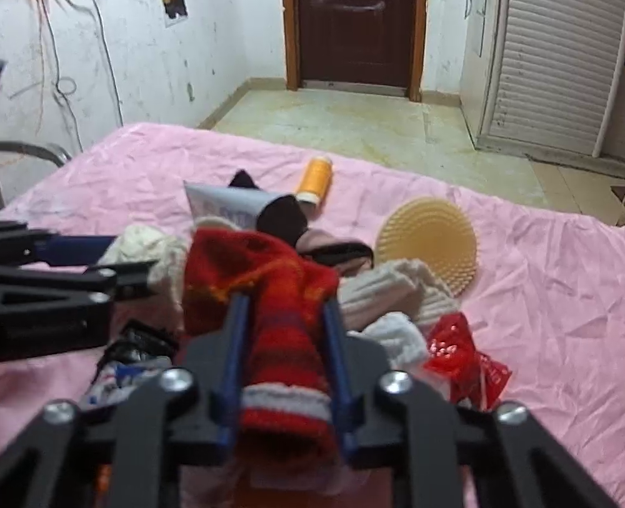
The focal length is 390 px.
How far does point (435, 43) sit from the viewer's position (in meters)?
2.06

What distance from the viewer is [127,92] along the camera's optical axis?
4.207 ft

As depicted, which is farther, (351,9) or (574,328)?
(351,9)

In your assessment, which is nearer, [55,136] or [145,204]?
[145,204]

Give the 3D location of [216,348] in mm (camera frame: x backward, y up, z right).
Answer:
(-92, -24, -23)

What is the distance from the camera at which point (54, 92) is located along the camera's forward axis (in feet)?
2.98

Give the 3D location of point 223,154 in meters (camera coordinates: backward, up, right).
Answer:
(-0.328, 0.088, -0.079)

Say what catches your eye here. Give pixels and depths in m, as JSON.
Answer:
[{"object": "red wrapper", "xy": [461, 357], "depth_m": 0.136}, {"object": "round yellow brush", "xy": [427, 241], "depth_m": 0.211}, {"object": "red striped sock", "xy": [270, 319], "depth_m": 0.104}]

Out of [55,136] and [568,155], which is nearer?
[55,136]

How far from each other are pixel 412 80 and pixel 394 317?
8.161 ft

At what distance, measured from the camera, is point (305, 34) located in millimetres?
2221

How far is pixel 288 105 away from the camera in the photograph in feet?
7.45

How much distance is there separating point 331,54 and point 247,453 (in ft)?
8.49

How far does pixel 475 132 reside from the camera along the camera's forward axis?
1.84 m

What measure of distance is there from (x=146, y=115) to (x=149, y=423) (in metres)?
1.65

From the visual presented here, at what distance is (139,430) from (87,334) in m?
0.07

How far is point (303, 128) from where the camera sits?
2033 millimetres

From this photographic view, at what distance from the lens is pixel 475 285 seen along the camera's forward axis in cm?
22.2
